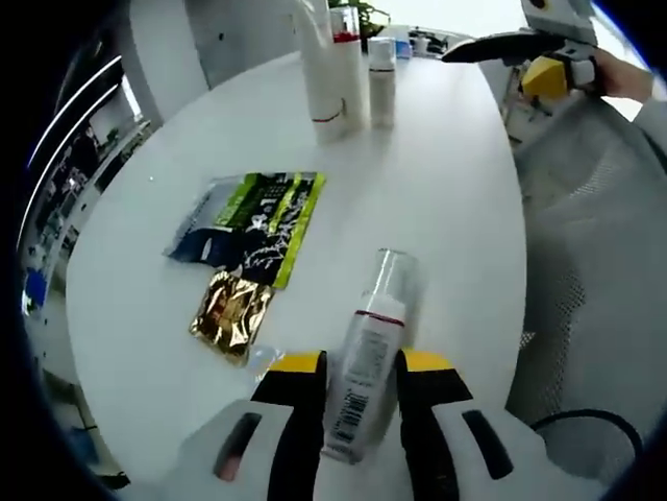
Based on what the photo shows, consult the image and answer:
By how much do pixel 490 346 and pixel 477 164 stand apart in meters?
0.191

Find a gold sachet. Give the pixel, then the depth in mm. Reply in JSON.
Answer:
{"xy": [232, 313], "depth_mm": 141}

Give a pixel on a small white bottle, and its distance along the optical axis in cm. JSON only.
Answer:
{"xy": [383, 78], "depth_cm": 18.1}

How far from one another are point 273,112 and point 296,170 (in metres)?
0.213

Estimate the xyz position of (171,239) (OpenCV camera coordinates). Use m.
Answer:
(-0.209, -0.020, 0.185)

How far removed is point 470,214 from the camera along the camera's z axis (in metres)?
0.171

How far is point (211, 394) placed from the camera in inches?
4.39

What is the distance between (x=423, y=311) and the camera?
0.136 metres

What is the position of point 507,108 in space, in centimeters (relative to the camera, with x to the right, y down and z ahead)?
(134.0, -131.8, 126.2)

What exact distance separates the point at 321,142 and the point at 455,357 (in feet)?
0.828

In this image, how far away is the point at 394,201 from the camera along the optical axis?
182 mm

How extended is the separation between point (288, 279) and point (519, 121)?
7.341 ft

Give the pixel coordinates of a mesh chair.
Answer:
[583, 260]

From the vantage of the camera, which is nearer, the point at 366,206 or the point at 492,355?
the point at 492,355

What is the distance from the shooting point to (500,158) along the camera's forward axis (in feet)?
0.697

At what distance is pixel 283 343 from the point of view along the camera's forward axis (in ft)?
0.430

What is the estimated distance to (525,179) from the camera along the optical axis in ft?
0.663

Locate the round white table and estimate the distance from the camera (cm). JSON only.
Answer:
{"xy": [449, 209], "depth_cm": 17.5}

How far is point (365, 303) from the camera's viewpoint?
0.116 meters

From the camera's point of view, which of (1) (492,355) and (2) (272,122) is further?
(2) (272,122)

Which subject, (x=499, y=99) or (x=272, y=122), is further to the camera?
(x=499, y=99)
